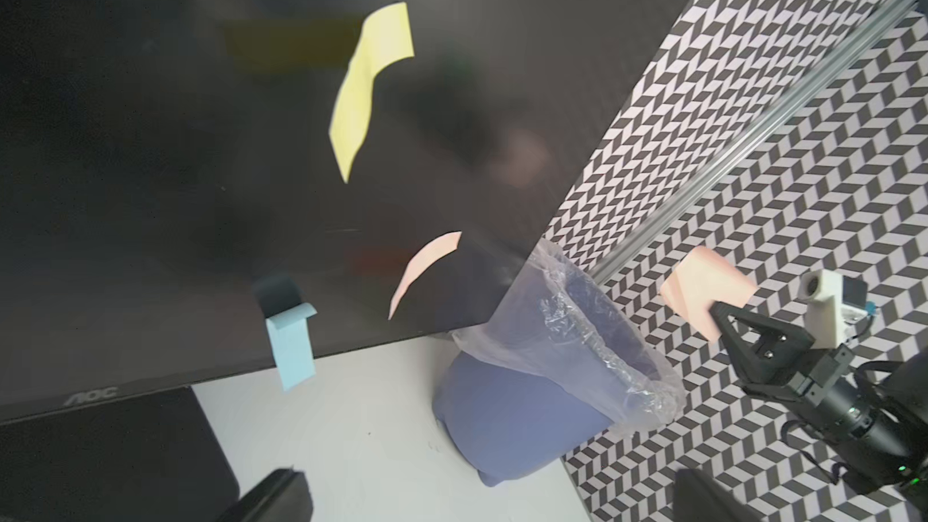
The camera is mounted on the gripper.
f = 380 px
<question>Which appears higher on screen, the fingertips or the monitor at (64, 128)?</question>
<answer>the monitor at (64, 128)</answer>
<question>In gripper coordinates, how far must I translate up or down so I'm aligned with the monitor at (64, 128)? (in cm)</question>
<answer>6.9 centimetres up</answer>
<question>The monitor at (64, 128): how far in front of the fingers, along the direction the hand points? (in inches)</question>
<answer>1.7 inches</answer>
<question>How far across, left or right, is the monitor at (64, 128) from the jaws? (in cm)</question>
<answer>10.6 centimetres to the left</answer>
